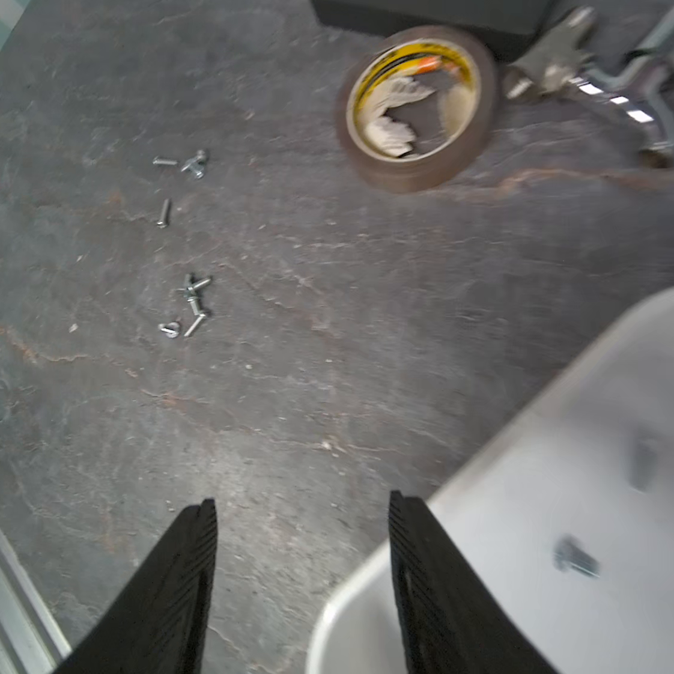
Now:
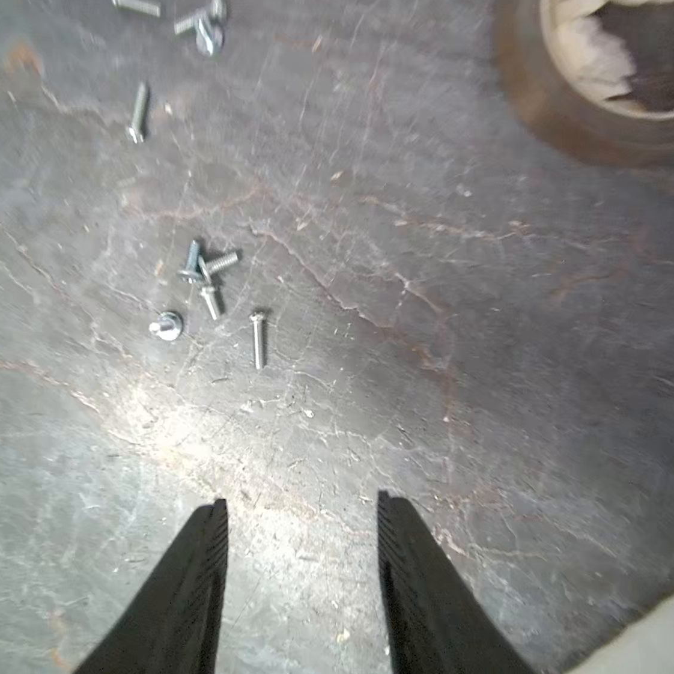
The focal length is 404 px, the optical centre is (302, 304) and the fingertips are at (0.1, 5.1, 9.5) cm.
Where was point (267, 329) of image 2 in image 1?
[226, 318]
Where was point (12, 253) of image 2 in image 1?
[102, 296]
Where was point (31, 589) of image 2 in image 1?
[95, 494]
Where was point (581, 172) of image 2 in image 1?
[398, 199]
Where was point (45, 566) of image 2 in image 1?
[103, 479]
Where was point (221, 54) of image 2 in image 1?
[205, 177]
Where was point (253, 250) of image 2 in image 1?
[219, 274]
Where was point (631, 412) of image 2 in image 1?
[447, 341]
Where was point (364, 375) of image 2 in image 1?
[279, 338]
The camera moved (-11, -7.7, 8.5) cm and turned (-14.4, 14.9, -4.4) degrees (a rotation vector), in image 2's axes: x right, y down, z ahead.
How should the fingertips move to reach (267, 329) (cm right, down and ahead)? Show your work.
Same point in image 1: (226, 318)
Lens distortion: small
With the camera's turn undone = (226, 318) rotated by (14.4, -14.9, 4.4) degrees = (108, 200)
Shift in x = 108 - 267 = -159 px
Pixels from centre = 108 - 302 = -194 px
Depth = (focal length * move right - pixels from centre * move ahead) / shift = (404 * (-11) - (-194) * 8.5) / (-159) = (-4444 - (-1649)) / (-159) = -2795 / (-159) = 17.6 cm
Right of the camera = (x - centre x) * depth / focal length = (267 - 302) * 17.6 / 404 = -1.5 cm
Down from the camera = (y - centre y) * depth / focal length = (329 - 304) * 17.6 / 404 = 1.1 cm
From the fingertips = (right, down, depth) - fingertips = (-1.5, 1.1, 17.6) - (0.1, 5.1, 9.5) = (-1.6, -4.0, 8.1) cm
If I closed now, would that point be between the fingertips? no
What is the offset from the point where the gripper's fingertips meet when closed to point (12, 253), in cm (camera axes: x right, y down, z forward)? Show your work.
Same point in image 1: (102, 296)
Lens distortion: small
With the camera's turn undone = (102, 296) rotated by (14.4, -14.9, 4.4) degrees = (-61, 155)
Shift in y = 155 - 253 = -98 px
Pixels from centre = 155 - 304 = -149 px
Depth = (focal length * move down - pixels from centre * move ahead) / shift = (404 * (-7.7) - (-149) * 8.5) / (-98) = (-3110.8 - (-1266.5)) / (-98) = -1844.3 / (-98) = 18.8 cm
Right of the camera ~ -13.5 cm
Down from the camera ~ -2.2 cm
From the fingertips = (right, down, depth) - fingertips = (-13.5, -2.2, 18.8) - (0.1, 5.1, 9.5) = (-13.6, -7.3, 9.3) cm
If I closed now, would that point be between the fingertips? no
